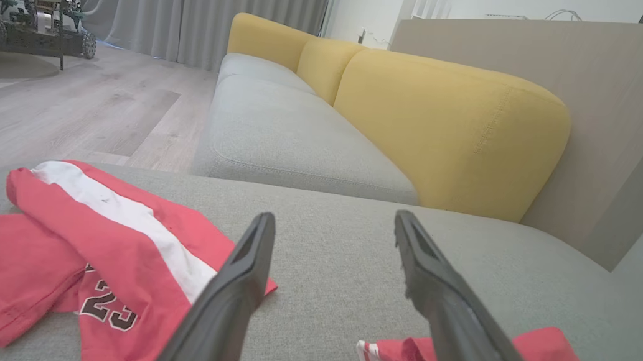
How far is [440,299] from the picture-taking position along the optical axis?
0.238ft

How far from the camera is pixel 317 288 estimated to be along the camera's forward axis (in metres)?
0.30

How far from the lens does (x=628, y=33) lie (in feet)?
2.16

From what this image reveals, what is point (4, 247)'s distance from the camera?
0.22 meters

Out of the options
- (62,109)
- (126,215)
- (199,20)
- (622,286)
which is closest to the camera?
(126,215)

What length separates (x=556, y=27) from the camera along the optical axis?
82.9 cm

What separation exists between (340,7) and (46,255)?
2983 millimetres

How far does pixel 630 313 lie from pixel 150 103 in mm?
2080

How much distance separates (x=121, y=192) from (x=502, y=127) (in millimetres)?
728

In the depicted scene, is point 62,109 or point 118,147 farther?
point 62,109

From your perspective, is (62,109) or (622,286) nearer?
(622,286)

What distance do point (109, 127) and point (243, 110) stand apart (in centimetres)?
83.9

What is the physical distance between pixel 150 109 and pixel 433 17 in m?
1.68

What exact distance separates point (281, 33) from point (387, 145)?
70.28 inches

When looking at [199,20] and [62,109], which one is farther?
[199,20]

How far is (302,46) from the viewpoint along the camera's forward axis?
2407 mm

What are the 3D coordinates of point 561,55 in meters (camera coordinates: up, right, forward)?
(0.352, 0.675, 0.805)

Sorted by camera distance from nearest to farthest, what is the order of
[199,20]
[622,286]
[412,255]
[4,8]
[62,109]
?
1. [412,255]
2. [622,286]
3. [62,109]
4. [4,8]
5. [199,20]

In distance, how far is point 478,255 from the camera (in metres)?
0.45

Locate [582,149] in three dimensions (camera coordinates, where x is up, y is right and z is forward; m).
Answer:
(0.077, 0.648, 0.718)

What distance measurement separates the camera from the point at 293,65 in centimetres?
245.9

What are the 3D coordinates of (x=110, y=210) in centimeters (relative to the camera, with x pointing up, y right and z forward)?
(-2.7, -19.0, 27.5)

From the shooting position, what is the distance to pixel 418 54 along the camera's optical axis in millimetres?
1463
